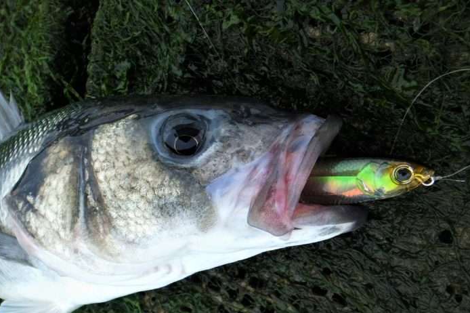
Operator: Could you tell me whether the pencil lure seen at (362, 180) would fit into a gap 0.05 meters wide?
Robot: yep
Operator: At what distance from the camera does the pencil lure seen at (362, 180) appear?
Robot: About 24.9 centimeters from the camera.
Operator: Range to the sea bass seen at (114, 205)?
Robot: 26.0 centimeters from the camera.
